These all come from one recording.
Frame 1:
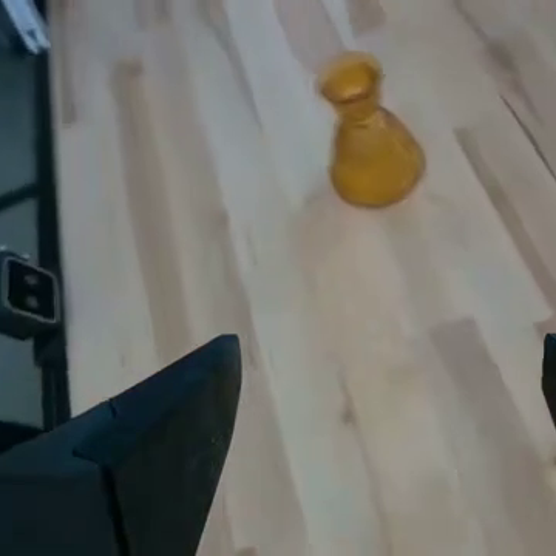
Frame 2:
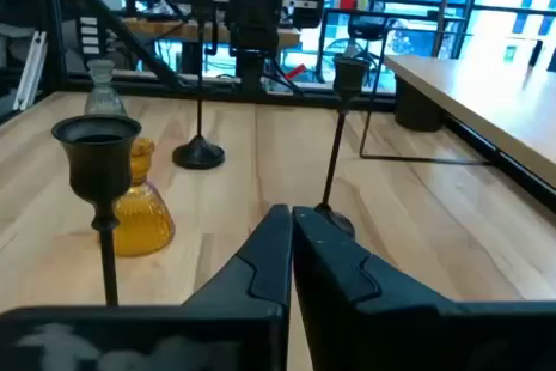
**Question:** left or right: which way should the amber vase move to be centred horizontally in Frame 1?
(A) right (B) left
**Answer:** B

